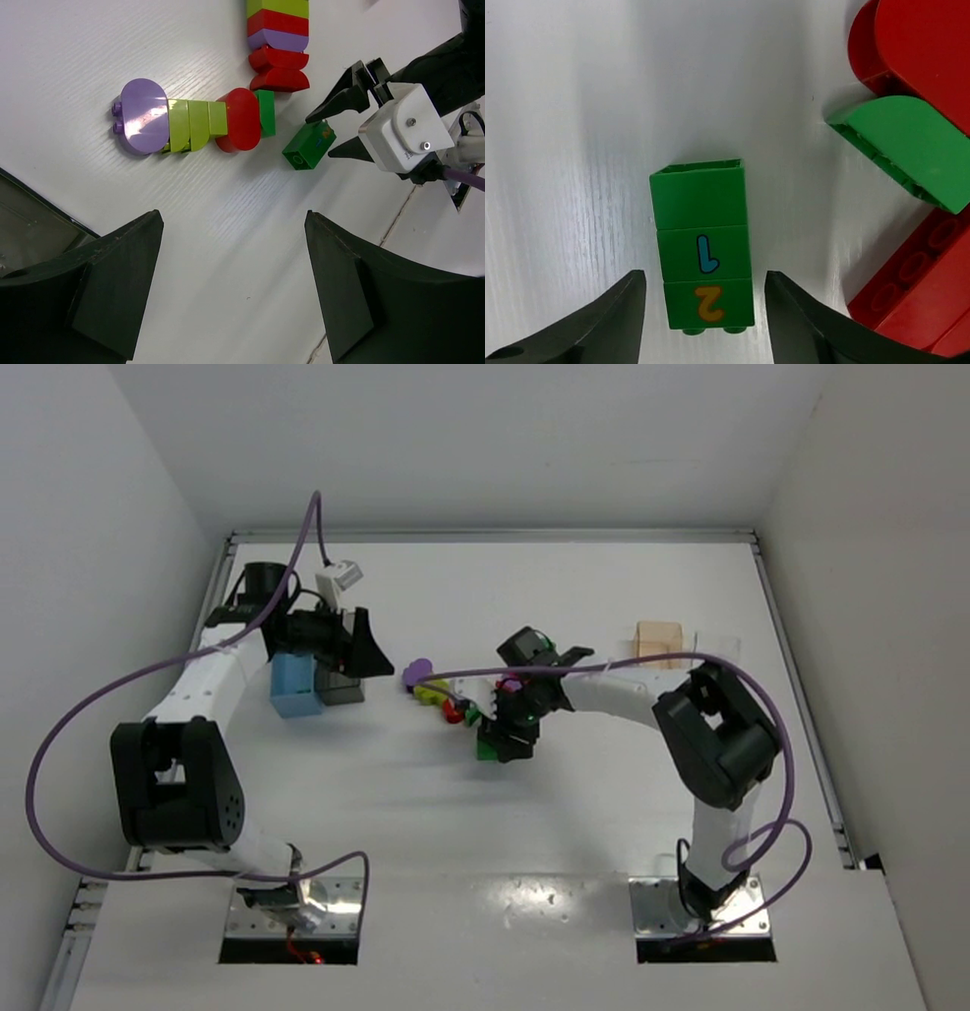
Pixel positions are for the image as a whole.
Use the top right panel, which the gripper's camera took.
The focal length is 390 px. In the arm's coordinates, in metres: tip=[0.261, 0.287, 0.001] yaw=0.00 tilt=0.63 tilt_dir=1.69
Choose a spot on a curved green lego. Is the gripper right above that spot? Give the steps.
Curved green lego: pixel (916, 151)
Where the gripper would land: (704, 280)
Gap right in the image ≈ 0.068 m
Gap up in the image ≈ 0.050 m
Image right, in the arm's axes = (cos(yaw), sin(yaw)) = (cos(0.00), sin(0.00)) = (1.000, 0.000)
Image up, in the arm's axes = (-sin(yaw), cos(yaw)) = (0.000, 1.000)
Move = gap right × image right + gap up × image up = 0.068 × (1.000, 0.000) + 0.050 × (0.000, 1.000) = (0.068, 0.050) m
Goal = tip + move = (0.261, 0.287) + (0.068, 0.050) = (0.329, 0.337) m
Distance to move = √(0.068² + 0.050²) = 0.084 m
Lined up (within 0.02 m)? 0.084 ≥ 0.02, so no
